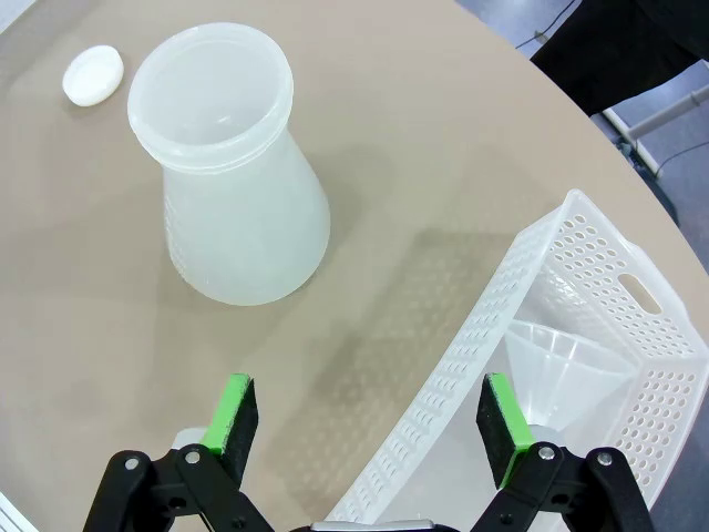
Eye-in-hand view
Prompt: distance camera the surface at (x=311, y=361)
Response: about 25.5 centimeters

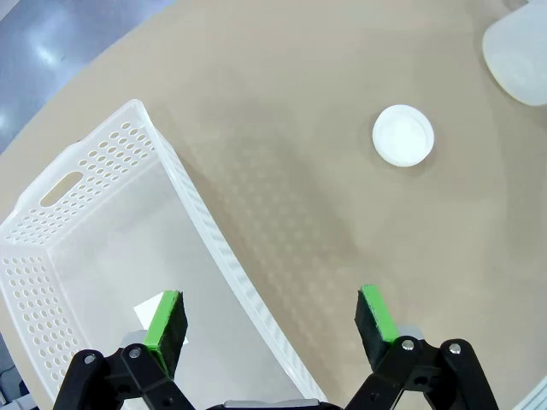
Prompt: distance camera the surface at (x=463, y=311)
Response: about 22.8 centimeters

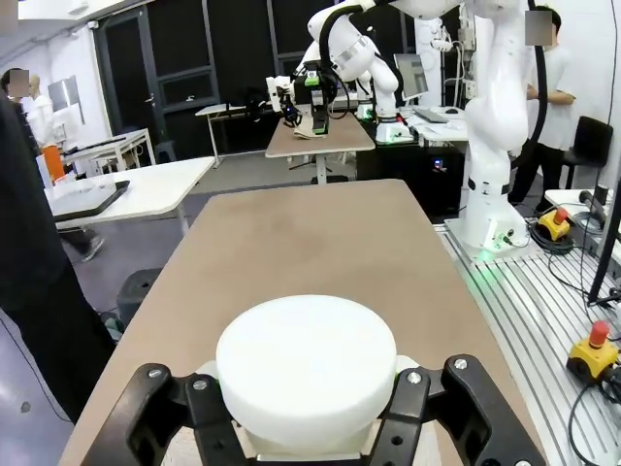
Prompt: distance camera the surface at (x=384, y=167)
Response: about 207.8 centimeters

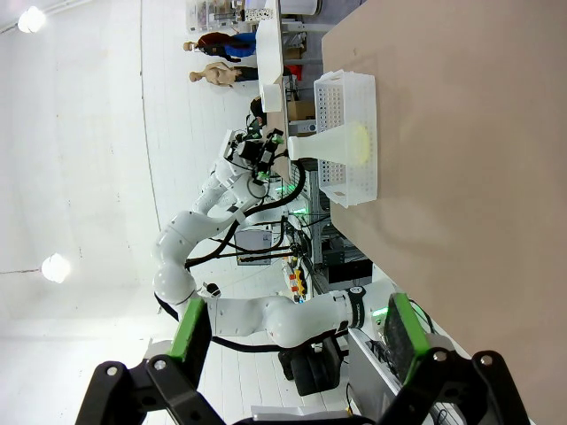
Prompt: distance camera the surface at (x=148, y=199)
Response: about 408.8 centimeters

